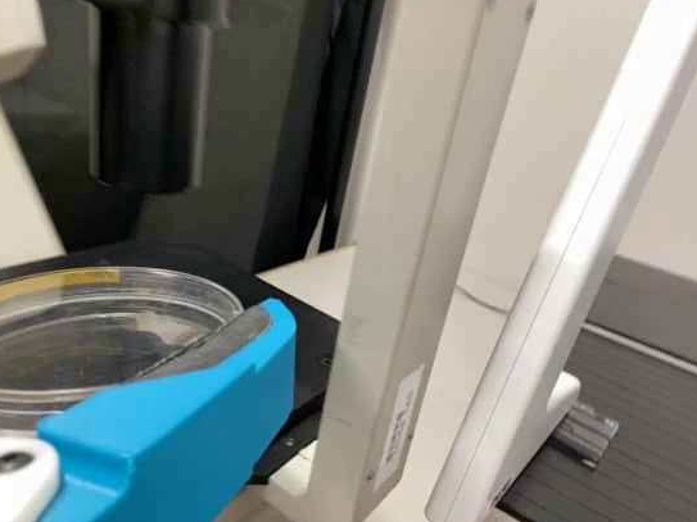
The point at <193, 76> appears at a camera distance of 0.228 m.
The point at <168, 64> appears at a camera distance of 0.219 m.
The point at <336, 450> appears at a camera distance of 0.205 m.
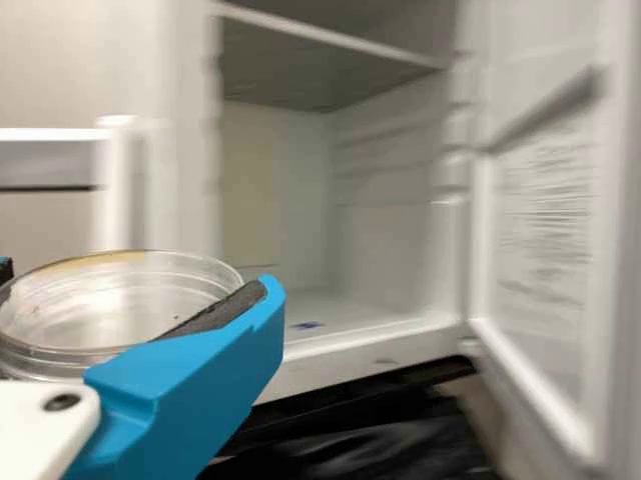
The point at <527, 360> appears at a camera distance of 0.348 m.
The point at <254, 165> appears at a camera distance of 0.624 m.
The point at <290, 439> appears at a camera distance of 0.376 m.
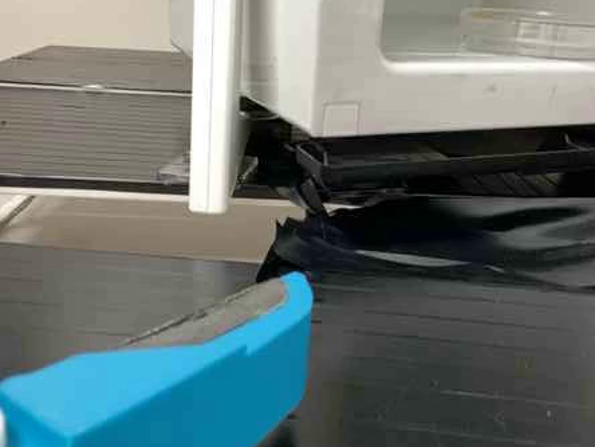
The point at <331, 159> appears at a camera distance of 0.315 m.
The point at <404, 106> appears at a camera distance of 0.302 m.
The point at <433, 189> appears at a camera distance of 0.361 m.
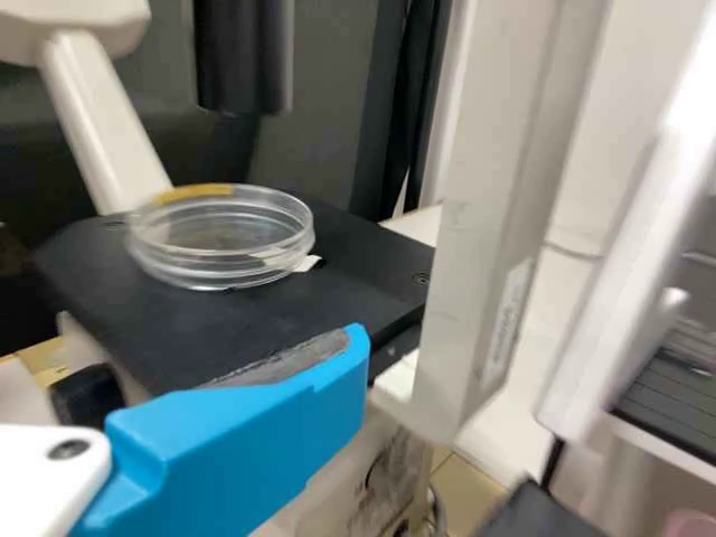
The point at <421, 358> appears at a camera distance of 0.181 m.
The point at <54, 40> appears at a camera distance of 0.335 m.
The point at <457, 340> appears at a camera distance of 0.169 m.
